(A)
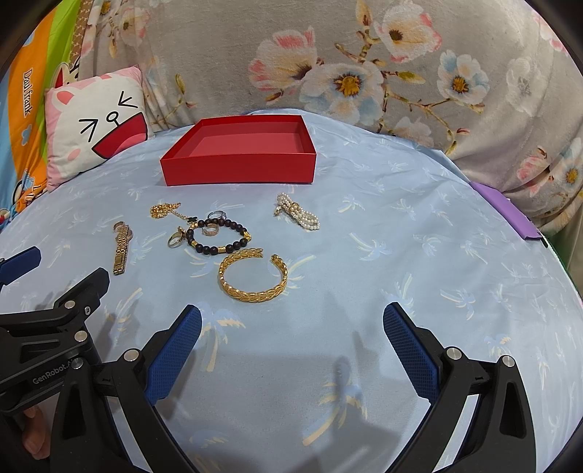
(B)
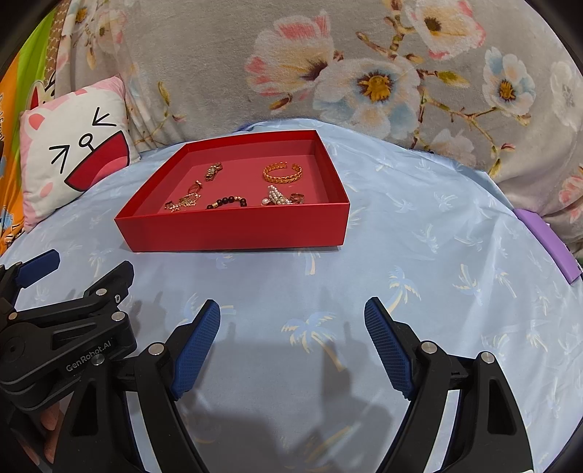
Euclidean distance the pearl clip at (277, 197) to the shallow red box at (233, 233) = 0.081 meters
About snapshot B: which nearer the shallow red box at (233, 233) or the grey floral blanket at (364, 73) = the shallow red box
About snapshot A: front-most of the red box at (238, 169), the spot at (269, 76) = the red box at (238, 169)
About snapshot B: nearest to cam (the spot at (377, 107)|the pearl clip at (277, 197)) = the pearl clip at (277, 197)
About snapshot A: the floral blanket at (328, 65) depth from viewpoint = 0.425 meters
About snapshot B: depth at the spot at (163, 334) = 0.144 meters
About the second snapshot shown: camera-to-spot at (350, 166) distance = 0.351 meters
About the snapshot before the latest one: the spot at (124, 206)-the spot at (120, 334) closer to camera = the spot at (120, 334)
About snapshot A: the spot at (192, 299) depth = 0.166 meters
